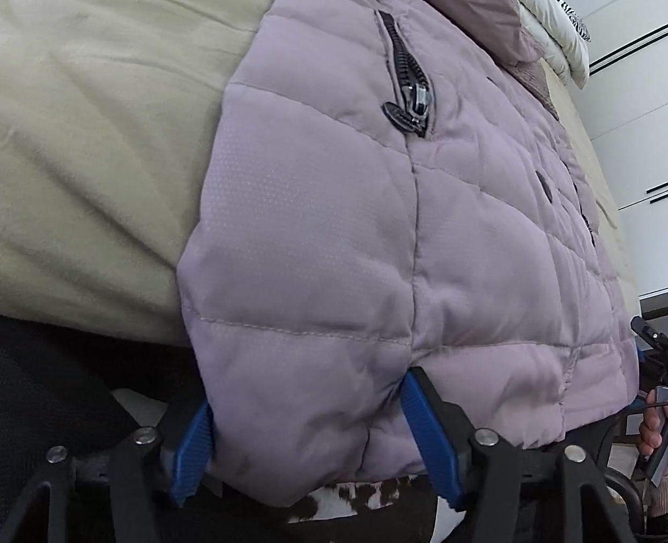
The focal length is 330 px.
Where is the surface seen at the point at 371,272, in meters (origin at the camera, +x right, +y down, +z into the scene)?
(0.013, 0.000, 0.109)

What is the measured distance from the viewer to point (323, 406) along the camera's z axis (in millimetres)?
100

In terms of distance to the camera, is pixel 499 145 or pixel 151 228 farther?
pixel 499 145

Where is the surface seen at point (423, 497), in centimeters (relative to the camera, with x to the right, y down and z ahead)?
(6.8, 16.2, 19.1)

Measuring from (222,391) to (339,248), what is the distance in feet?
0.185

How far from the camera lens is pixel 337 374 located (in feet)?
0.336

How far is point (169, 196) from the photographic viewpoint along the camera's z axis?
0.090 metres

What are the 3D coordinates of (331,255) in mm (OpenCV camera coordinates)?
(-1, -5, 101)

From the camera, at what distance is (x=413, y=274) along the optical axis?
12.5cm

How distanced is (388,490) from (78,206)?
0.222m

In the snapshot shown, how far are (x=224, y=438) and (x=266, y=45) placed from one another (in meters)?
0.150

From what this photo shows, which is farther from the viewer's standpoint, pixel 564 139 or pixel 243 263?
pixel 564 139

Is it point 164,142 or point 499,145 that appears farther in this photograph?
point 499,145

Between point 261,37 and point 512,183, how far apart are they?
151 millimetres

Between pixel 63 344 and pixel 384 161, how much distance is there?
14.2 cm

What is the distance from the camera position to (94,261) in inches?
3.03

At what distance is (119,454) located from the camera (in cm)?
5.9

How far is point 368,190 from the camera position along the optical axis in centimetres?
11.5

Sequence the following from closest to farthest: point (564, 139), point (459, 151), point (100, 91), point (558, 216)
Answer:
point (100, 91) → point (459, 151) → point (558, 216) → point (564, 139)

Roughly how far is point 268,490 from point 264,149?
0.122 m

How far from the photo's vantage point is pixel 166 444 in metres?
0.067

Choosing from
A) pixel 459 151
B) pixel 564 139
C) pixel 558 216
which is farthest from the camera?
pixel 564 139

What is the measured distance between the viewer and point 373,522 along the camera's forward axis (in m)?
0.165
